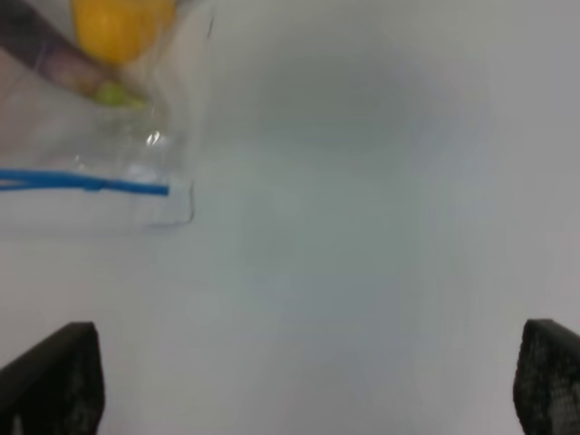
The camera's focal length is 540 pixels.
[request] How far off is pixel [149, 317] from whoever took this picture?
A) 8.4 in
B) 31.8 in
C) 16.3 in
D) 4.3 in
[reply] C
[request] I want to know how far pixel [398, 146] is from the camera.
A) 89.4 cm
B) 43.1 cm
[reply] B
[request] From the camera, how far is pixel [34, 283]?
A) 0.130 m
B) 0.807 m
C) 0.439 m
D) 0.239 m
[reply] C
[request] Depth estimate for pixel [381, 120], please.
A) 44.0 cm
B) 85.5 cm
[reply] A
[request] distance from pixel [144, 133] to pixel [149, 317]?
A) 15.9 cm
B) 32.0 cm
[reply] A
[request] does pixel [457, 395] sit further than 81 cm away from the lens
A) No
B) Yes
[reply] A
